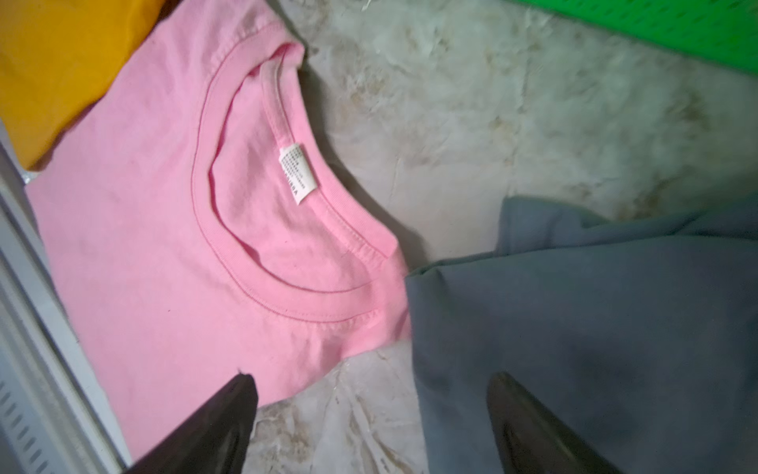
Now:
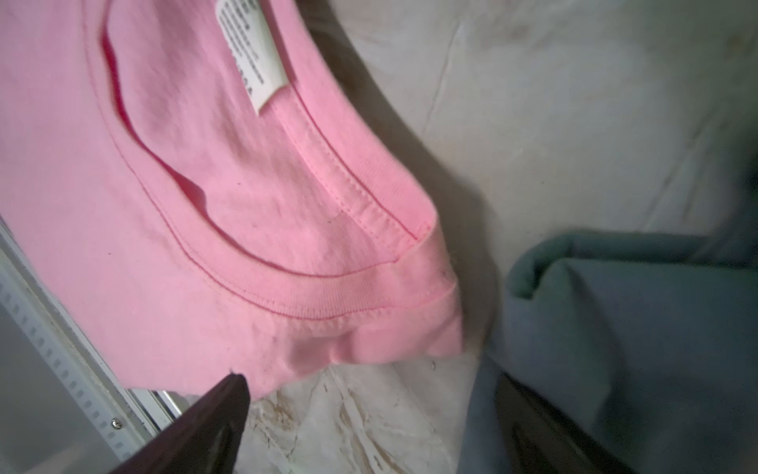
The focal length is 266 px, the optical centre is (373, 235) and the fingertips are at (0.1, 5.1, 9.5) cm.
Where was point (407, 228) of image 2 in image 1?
[385, 255]
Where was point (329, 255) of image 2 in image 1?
[342, 278]
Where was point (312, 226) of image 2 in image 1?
[331, 261]
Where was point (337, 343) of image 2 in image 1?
[348, 340]
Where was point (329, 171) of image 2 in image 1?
[340, 228]
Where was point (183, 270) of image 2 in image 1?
[241, 305]
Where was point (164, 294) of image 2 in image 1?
[218, 331]
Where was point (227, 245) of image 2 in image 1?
[275, 281]
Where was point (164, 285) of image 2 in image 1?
[222, 321]
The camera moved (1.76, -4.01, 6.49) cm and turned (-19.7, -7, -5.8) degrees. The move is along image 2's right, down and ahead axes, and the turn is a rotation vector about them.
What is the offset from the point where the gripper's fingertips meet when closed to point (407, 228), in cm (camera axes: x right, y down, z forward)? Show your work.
Match in image 1: (385, 255)
Lens distortion: small
With the camera's turn undone = (385, 255) rotated by (19.7, 7, 5.8) degrees = (422, 164)
Disparity in y = 164 - 228 = -64 px
Pixels from centre = 164 - 235 = -71 px
Depth = (focal length * move down - pixels from centre * move ahead) / disparity = (266 * (-4.01) - (-71) * 6.49) / (-64) = (-1066.66 - (-460.79)) / (-64) = -605.87 / (-64) = 9.5 cm
Right of the camera = (x - centre x) * depth / focal length = (407 - 373) * 9.5 / 266 = 1.2 cm
Down from the camera = (y - centre y) * depth / focal length = (228 - 235) * 9.5 / 266 = -0.2 cm
From the fingertips = (right, down, depth) - fingertips = (1.2, -0.2, 9.5) - (0.1, 5.1, 9.5) = (1.1, -5.3, 0.0) cm
If I closed now, would that point be between the fingertips? no
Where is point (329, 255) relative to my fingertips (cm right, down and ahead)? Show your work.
Match in image 1: (342, 278)
Lens distortion: small
With the camera's turn undone = (342, 278) rotated by (19.7, 7, 5.8) degrees = (375, 184)
Disparity in y = 184 - 255 = -71 px
Pixels from centre = 184 - 235 = -51 px
Depth = (focal length * move down - pixels from centre * move ahead) / disparity = (266 * (-4.01) - (-51) * 6.49) / (-71) = (-1066.66 - (-330.99)) / (-71) = -735.67 / (-71) = 10.4 cm
Right of the camera = (x - centre x) * depth / focal length = (329 - 373) * 10.4 / 266 = -1.7 cm
Down from the camera = (y - centre y) * depth / focal length = (255 - 235) * 10.4 / 266 = 0.8 cm
From the fingertips = (right, down, depth) - fingertips = (-1.7, 0.8, 10.4) - (0.1, 5.1, 9.5) = (-1.8, -4.3, 0.9) cm
If I closed now, would that point be between the fingertips? no
